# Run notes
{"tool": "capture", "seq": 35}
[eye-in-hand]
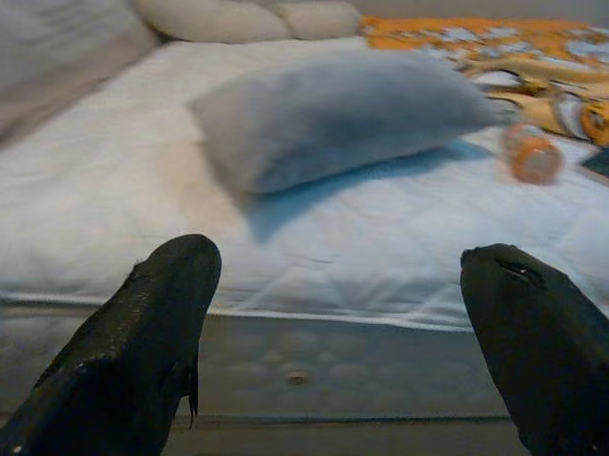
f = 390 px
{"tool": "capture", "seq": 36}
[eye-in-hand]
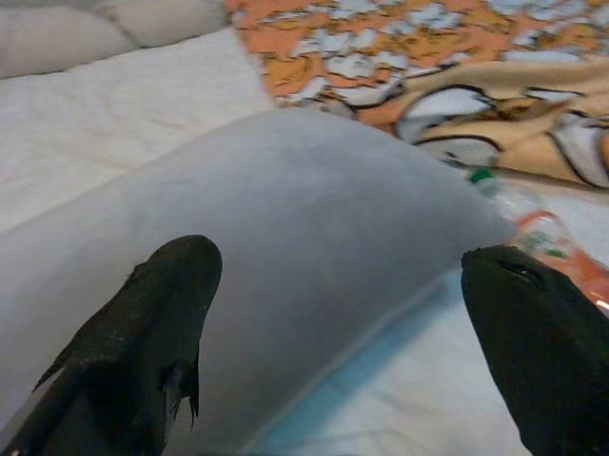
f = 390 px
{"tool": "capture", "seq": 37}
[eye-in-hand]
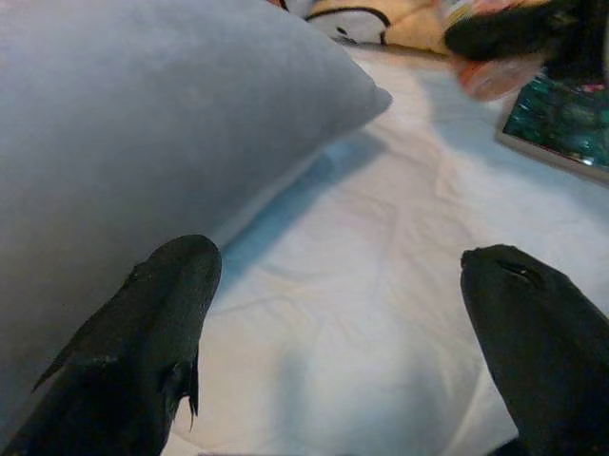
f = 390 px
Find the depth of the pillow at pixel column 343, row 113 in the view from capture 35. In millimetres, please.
Roughly 463 millimeters
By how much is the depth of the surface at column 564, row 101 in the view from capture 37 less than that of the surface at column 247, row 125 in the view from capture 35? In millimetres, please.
84 millimeters
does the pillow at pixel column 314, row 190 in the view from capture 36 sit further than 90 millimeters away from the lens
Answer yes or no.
Yes
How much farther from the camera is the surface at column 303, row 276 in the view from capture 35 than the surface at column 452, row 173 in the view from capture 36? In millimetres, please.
168 millimeters
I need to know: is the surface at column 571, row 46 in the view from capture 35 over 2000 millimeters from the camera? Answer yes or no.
No
